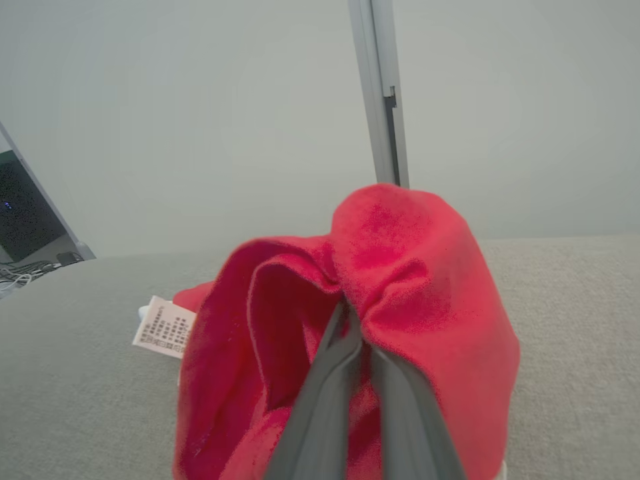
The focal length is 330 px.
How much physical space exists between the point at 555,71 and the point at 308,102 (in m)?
0.421

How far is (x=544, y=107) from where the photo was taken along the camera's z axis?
0.511m

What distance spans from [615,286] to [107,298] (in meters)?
0.525

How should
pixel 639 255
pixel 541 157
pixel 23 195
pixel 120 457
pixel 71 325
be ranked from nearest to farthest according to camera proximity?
pixel 120 457 → pixel 639 255 → pixel 71 325 → pixel 541 157 → pixel 23 195

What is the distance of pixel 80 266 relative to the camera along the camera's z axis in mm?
569

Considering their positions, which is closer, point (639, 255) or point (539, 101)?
point (639, 255)

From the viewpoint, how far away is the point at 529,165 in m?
0.560

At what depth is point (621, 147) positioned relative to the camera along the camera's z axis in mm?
493

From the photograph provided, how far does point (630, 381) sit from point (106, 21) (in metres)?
0.961

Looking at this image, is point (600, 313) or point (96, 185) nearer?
point (600, 313)

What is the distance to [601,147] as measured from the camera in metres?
0.504

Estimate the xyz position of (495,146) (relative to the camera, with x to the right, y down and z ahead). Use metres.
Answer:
(0.311, -0.168, 0.566)

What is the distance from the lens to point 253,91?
0.680 meters

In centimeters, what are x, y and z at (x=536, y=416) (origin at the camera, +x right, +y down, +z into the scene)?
(11.8, 9.7, 16.0)

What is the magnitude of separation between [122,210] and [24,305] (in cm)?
55.9

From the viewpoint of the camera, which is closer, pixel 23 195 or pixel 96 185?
pixel 96 185

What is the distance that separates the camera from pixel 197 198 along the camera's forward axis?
2.858ft

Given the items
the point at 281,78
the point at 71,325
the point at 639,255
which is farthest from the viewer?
the point at 281,78

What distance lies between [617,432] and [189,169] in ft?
2.854

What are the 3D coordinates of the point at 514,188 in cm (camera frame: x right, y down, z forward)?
(36.3, -9.8, 58.8)

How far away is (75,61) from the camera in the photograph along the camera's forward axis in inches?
30.86

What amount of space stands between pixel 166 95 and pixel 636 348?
861 mm

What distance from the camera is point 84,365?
0.302 meters
